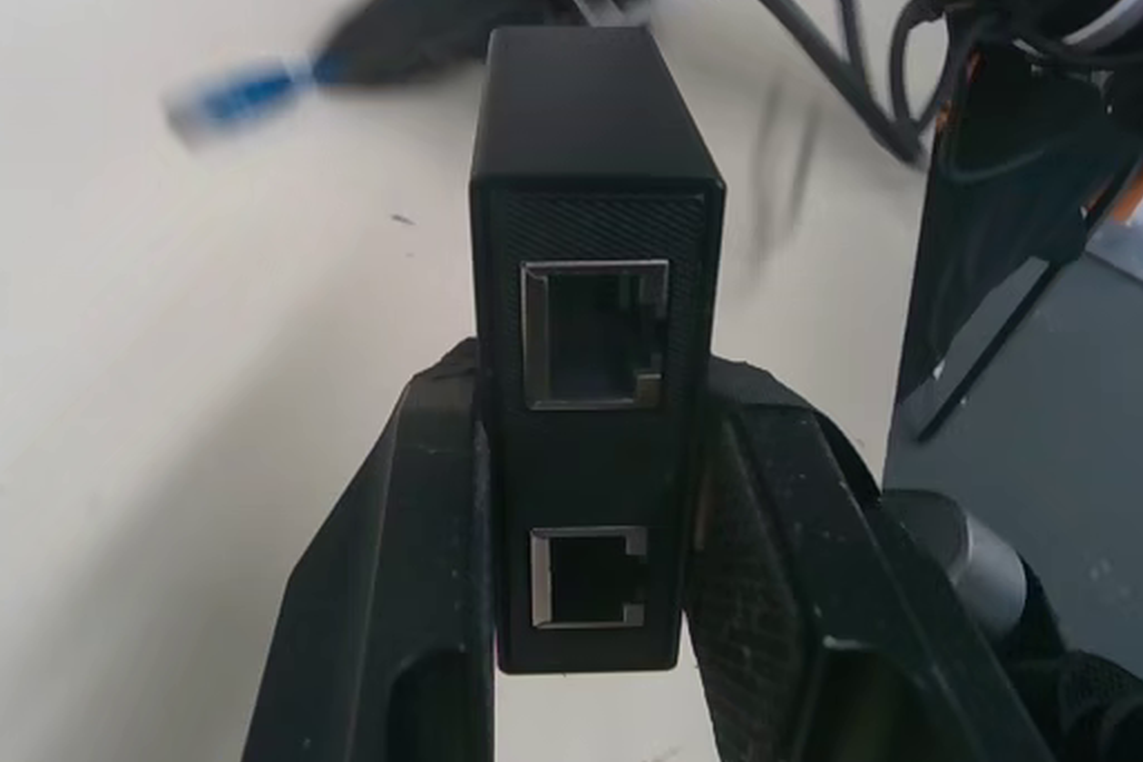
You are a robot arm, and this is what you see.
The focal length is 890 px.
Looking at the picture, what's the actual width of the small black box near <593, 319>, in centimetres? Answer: 1.9 cm
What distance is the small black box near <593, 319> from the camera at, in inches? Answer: 2.9 in
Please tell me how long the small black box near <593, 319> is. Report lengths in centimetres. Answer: 7.2 cm
